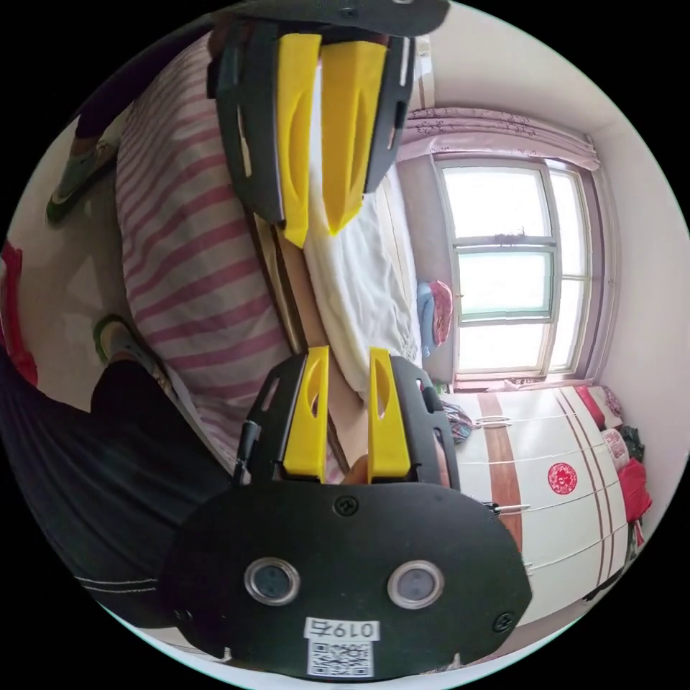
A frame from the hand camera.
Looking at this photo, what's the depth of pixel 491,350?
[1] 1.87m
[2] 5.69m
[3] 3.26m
[3] 3.26m

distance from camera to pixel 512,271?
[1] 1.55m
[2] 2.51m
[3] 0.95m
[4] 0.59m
[2] 2.51m

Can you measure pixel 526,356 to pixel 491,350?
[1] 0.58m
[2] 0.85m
[2] 0.85m

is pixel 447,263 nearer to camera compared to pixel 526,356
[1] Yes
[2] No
[1] Yes

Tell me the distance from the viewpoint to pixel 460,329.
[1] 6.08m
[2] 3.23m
[2] 3.23m

